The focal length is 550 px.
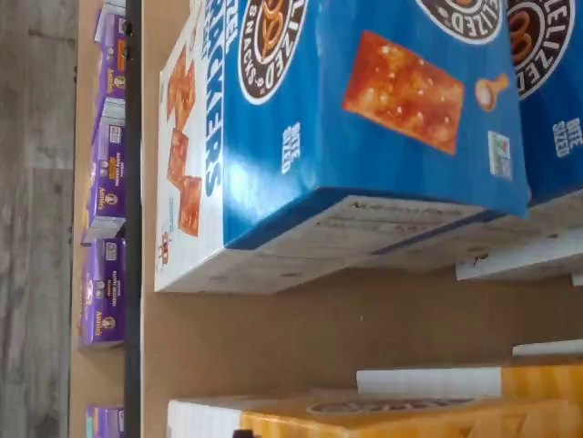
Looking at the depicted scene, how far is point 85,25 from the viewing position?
1.03m

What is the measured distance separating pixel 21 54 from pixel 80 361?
580 mm

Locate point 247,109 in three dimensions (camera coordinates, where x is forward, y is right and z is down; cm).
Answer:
(19.5, -1.8, -4.3)

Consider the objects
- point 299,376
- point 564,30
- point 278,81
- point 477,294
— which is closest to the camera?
point 278,81

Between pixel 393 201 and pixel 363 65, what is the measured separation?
3.7cm

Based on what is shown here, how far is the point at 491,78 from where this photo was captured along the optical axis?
165 millimetres

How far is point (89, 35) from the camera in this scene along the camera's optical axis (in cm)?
102.7

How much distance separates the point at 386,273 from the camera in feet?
1.29

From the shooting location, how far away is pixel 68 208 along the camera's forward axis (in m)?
1.00

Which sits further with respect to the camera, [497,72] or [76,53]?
[76,53]

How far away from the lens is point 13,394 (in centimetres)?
89.4

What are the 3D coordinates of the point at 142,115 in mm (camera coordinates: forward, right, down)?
(348, -99, -72)

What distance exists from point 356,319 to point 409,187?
241 millimetres

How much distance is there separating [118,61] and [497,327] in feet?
2.17

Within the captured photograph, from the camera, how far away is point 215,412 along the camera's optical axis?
0.23 m

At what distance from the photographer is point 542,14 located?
0.746 feet

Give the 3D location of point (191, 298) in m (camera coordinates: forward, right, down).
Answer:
(0.328, -0.064, 0.042)

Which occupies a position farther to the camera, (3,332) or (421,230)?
(3,332)

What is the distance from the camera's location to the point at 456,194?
0.487 ft

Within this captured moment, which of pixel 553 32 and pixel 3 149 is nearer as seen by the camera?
pixel 553 32

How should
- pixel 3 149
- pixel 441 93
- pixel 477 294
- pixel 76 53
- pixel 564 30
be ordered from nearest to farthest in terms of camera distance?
pixel 441 93, pixel 564 30, pixel 477 294, pixel 3 149, pixel 76 53

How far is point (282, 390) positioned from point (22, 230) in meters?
0.79

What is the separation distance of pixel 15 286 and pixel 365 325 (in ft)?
2.51
